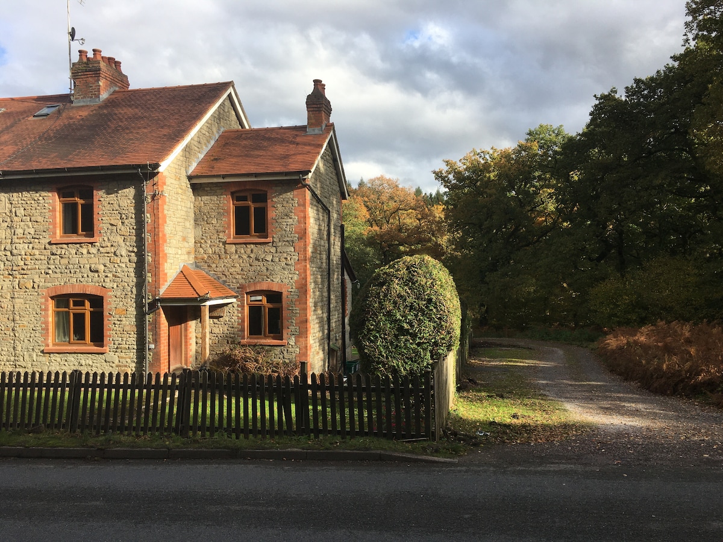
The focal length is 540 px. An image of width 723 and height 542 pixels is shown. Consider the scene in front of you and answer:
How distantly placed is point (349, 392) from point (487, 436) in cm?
260

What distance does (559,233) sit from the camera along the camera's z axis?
111 ft

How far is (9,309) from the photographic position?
53.0 ft

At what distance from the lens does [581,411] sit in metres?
12.1

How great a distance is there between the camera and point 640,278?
92.7 ft

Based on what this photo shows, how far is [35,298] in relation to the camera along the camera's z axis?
1597 cm

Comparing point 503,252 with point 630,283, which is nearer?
point 630,283

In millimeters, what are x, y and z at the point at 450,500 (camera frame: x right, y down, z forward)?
(1107, 2836, 6629)

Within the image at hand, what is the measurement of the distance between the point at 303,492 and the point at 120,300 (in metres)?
10.7

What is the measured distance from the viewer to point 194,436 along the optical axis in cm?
934

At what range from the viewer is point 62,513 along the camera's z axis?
646cm

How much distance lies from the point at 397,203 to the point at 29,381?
39005mm

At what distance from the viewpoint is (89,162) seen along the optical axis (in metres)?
15.4

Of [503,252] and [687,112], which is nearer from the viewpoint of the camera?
[687,112]

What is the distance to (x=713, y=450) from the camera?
8.49 meters

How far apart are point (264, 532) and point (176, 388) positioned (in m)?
4.61

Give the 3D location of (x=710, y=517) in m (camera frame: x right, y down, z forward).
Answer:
(3.88, 2.74, 5.96)

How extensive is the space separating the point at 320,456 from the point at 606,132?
27.5 m

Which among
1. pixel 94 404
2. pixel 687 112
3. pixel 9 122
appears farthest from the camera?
pixel 687 112

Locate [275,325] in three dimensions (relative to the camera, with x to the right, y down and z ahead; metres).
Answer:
(-2.73, 1.73, 17.02)

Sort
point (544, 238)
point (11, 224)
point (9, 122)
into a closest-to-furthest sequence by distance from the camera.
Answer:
1. point (11, 224)
2. point (9, 122)
3. point (544, 238)

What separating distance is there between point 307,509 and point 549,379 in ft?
43.6

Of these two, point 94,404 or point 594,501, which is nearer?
point 594,501
